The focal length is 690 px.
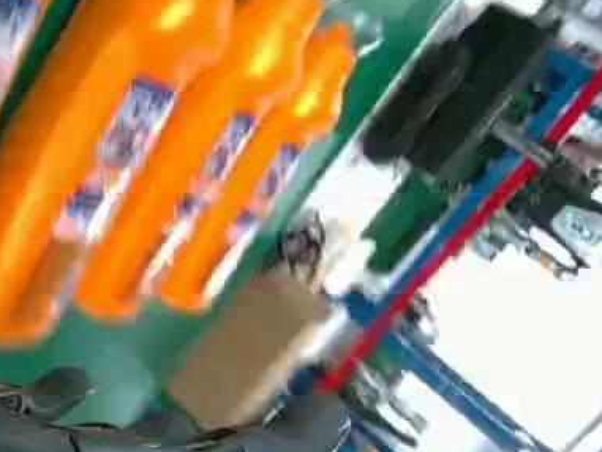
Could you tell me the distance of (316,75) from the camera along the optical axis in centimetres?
55.0

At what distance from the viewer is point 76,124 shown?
0.338m

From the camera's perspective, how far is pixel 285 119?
0.555m

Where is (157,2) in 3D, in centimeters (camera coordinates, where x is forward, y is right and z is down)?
(33.0, -7.0, -10.9)

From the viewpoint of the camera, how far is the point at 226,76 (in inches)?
17.20

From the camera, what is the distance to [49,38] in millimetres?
350

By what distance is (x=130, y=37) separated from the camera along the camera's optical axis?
0.331 m

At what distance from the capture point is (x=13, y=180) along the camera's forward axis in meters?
0.342

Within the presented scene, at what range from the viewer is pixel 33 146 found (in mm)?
338

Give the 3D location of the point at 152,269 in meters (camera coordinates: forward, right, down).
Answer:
(0.494, -0.110, 0.032)

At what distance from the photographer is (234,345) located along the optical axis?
3.225ft
